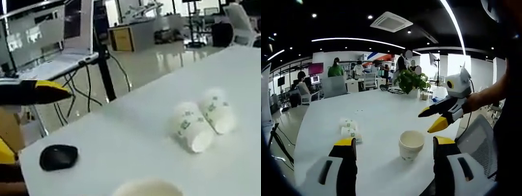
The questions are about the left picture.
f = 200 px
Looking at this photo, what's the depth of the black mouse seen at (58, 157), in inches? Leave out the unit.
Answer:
16.1
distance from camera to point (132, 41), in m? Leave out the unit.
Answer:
4.810
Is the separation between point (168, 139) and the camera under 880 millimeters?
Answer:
Yes
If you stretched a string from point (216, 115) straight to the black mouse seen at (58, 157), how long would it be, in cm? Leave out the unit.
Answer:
34.1
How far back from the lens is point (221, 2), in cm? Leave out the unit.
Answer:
462.6
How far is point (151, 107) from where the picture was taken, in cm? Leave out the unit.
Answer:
57.1
